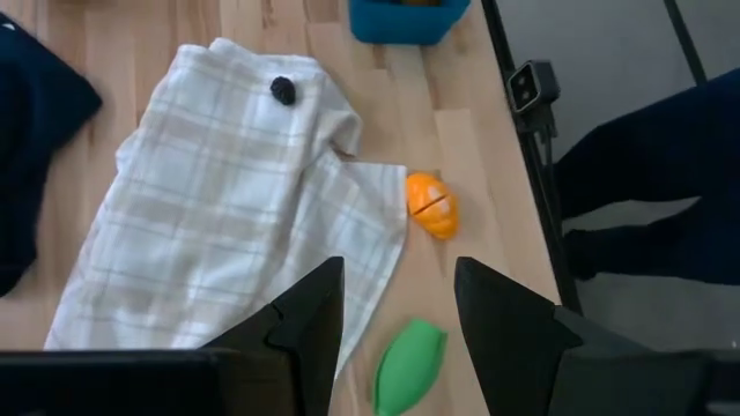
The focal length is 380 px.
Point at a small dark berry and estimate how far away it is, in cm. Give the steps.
Position in the image: (283, 87)
Endpoints: (274, 80), (294, 101)
Apparent span = √((294 - 274)² + (101 - 80)²) = 29 px
Physical span ≈ 2.6 cm
Depth = focal length × physical span / apparent span = 380 × 2.6 / 29 = 34.1 cm
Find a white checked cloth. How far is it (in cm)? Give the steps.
Position in the image: (237, 202)
Endpoints: (115, 178), (385, 283)
Apparent span = √((385 - 115)² + (283 - 178)²) = 290 px
Physical span ≈ 26.0 cm
Depth = focal length × physical span / apparent span = 380 × 26.0 / 290 = 34.1 cm
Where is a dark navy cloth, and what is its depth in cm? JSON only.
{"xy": [50, 99], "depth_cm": 33.6}
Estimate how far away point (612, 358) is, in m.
0.048
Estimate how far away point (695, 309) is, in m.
1.383
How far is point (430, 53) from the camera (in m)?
0.442
